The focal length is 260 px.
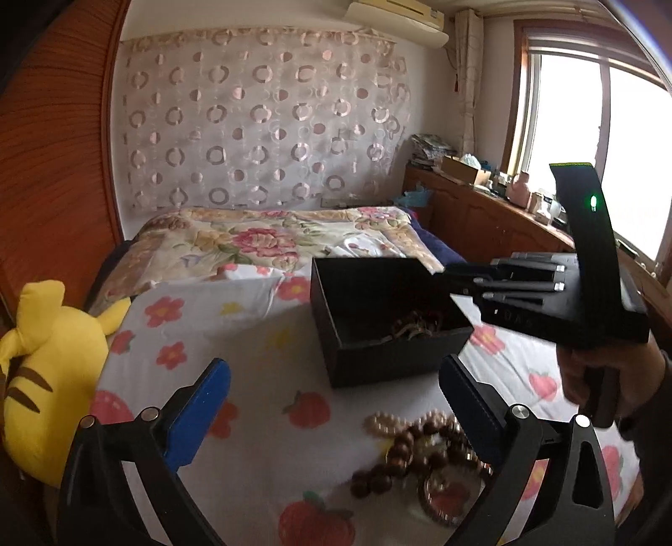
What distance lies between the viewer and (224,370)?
9.9cm

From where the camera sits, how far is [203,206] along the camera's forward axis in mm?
1749

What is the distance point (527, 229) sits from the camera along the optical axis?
3.694 ft

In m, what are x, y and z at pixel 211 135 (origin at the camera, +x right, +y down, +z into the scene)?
(-0.894, -1.077, 1.469)

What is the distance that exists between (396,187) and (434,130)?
691 mm

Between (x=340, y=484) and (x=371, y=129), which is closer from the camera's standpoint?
(x=340, y=484)

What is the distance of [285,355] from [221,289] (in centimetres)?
13.4

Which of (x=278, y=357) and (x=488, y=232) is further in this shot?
(x=488, y=232)

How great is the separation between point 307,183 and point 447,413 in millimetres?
1998

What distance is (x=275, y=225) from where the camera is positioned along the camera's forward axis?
115.9cm

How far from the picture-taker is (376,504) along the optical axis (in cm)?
12.8

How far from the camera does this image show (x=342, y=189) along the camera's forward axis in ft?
6.672

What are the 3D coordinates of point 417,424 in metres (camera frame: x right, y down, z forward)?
(0.061, 0.104, 0.167)

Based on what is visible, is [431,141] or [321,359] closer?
[321,359]

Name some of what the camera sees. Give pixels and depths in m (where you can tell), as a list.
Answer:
- rumpled flowered quilt [261, 239]: 1.036 m
- wooden cabinet [483, 218]: 1.421 m
- black open box [378, 357]: 0.188 m
- yellow plush toy [42, 378]

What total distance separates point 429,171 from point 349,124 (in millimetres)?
737

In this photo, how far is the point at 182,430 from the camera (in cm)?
6.1

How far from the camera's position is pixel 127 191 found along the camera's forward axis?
55.85 inches
